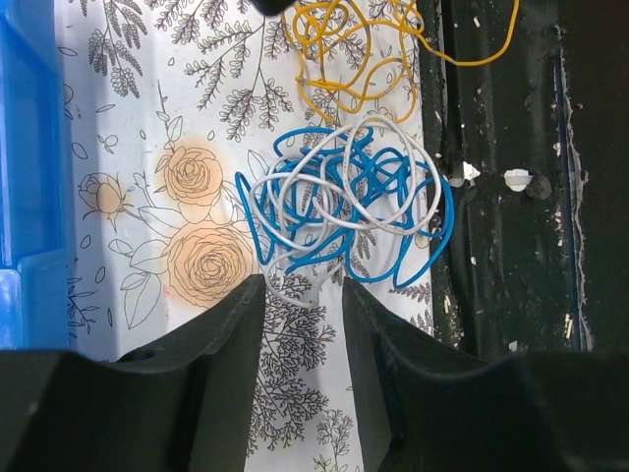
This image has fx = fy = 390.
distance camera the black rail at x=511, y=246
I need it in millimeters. 208 millimeters
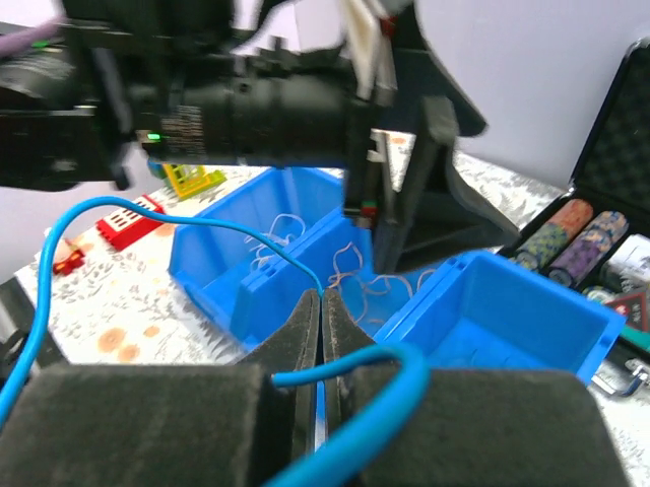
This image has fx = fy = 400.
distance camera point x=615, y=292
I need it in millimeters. 487 millimeters
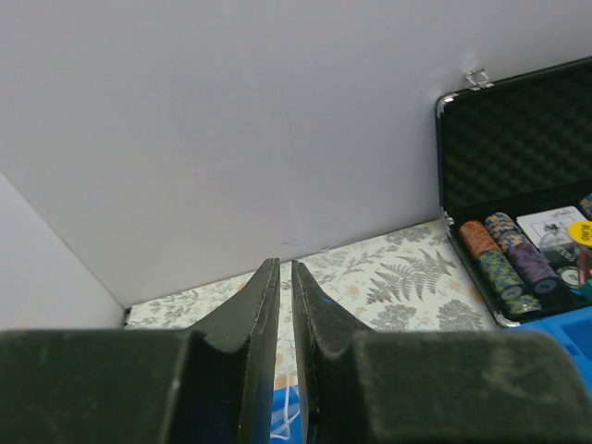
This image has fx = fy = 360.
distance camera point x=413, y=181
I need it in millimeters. 617 millimeters
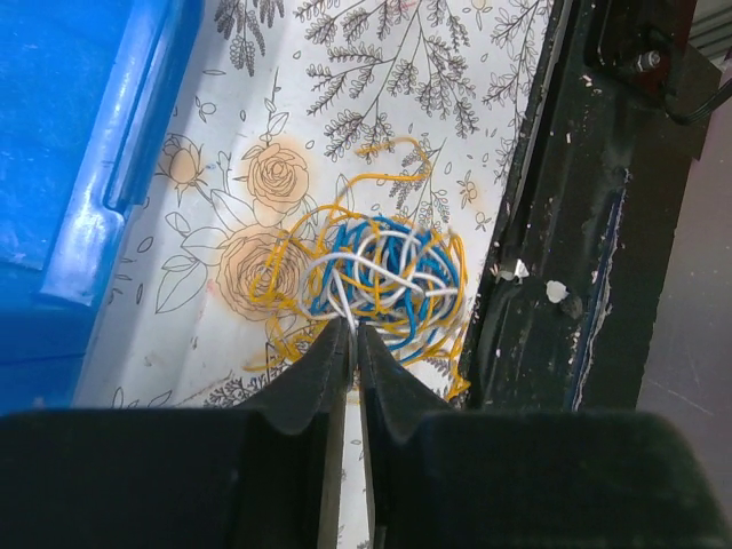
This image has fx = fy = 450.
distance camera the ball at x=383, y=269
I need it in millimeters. 198 millimeters
